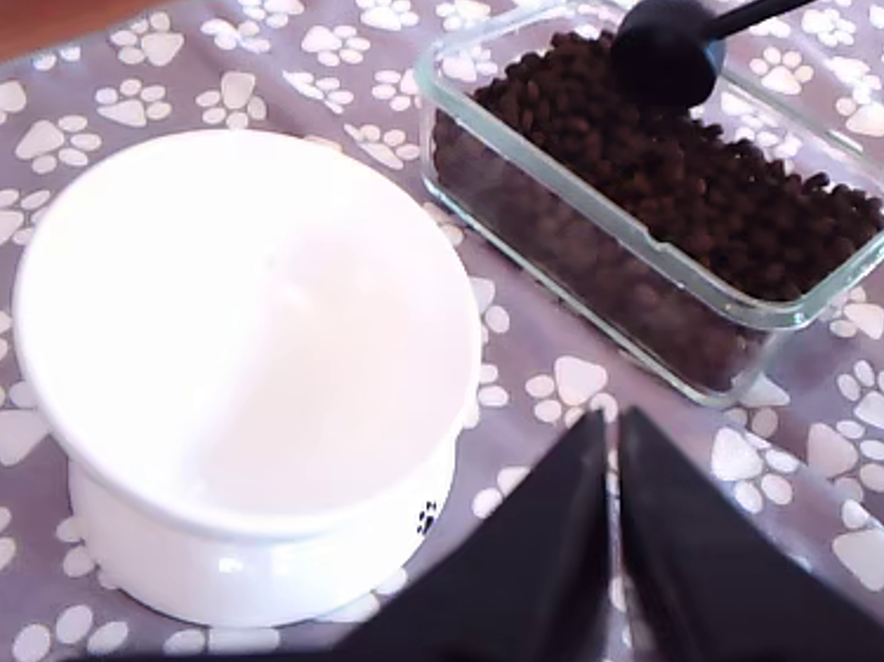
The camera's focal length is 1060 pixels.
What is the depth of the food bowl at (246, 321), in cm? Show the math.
Physical span ≈ 15.0 cm
Edges: (176, 134), (345, 601)
Span in pixels = √((345 - 176)² + (601 - 134)²) = 497 px
Distance = focal length × physical span / span in pixels = 1060 × 15.0 / 497 = 32.0 cm
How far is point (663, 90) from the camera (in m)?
0.443
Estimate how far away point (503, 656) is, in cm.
7.7
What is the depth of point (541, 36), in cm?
48.3
